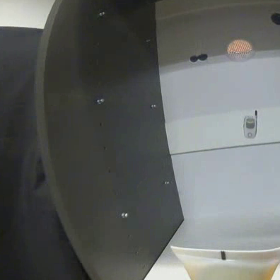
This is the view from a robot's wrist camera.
What's the distance to the pale rail at column 210, row 136 from the camera position, in mm? No need to be exact. 425 mm or so.
What's the distance to the open cabinet at column 109, row 135 from the camera position, in mm? No need to be exact. 299 mm or so.
What's the distance to the spot at pixel column 104, row 145 from the camera position, in mm? No need to be exact. 285 mm or so.
What's the distance to the spot at pixel column 228, row 234 from the camera position, in mm? No need to be exact. 344 mm or so.
What's the distance to the spot at pixel column 71, row 182 from the camera position, in mm? No need to be exact. 224 mm or so.
